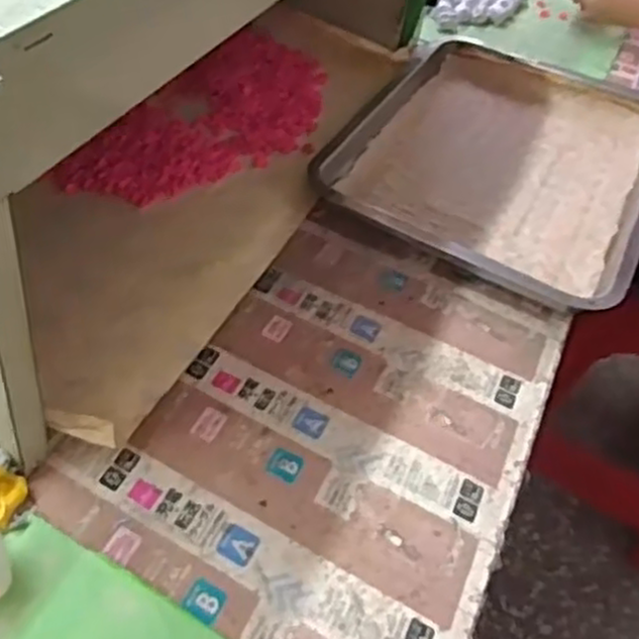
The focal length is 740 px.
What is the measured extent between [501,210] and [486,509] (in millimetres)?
293

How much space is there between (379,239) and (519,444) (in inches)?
8.05

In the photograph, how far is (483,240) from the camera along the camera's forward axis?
646mm

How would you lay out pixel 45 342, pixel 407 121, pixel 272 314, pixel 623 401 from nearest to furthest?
pixel 45 342, pixel 272 314, pixel 407 121, pixel 623 401

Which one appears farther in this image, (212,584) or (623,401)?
(623,401)

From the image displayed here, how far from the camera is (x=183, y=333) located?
53.0cm

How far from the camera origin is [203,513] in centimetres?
45.4

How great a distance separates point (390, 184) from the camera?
0.682m

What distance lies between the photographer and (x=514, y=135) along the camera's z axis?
757 millimetres

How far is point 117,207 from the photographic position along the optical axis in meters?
0.590

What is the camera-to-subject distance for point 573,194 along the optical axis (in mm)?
712

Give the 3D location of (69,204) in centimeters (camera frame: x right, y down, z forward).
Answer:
(-20.5, -9.5, 57.7)

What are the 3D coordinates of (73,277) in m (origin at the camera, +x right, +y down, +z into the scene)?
(-0.180, -0.032, 0.522)

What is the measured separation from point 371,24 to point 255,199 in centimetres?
27.7

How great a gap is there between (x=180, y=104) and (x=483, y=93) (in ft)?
1.069

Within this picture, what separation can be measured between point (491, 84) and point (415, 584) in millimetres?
563

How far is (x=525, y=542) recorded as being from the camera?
4.140 feet

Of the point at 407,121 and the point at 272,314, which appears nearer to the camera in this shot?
the point at 272,314

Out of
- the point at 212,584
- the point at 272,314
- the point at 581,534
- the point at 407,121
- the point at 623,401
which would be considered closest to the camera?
the point at 212,584

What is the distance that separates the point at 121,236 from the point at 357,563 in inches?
11.49

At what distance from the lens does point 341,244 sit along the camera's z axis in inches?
24.65

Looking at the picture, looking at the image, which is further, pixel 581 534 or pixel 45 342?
pixel 581 534

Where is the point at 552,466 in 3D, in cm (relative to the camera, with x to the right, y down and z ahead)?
(36.3, 22.4, 128.6)
